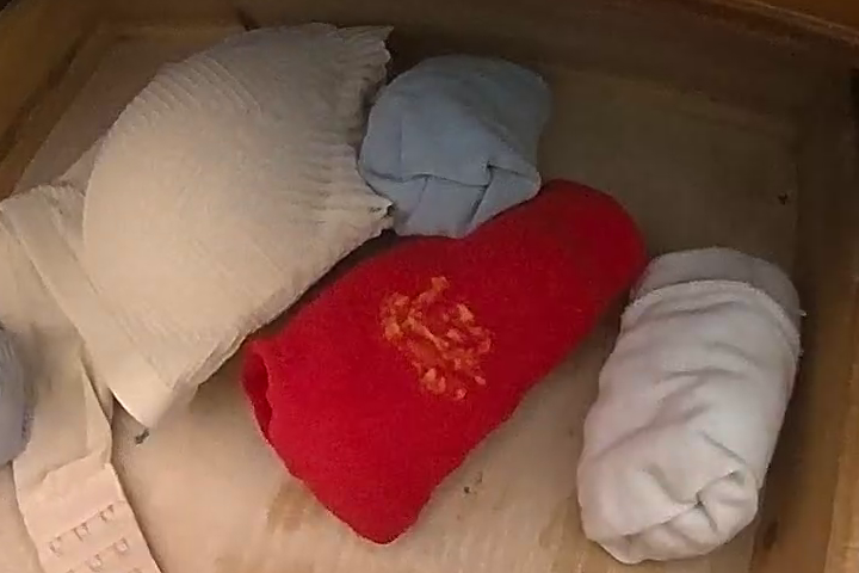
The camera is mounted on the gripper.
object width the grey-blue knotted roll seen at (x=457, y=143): 5.4cm
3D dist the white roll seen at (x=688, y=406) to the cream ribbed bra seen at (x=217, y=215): 14.3cm
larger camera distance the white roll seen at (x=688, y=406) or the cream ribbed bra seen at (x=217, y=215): the cream ribbed bra
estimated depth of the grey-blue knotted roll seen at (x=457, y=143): 20.8cm
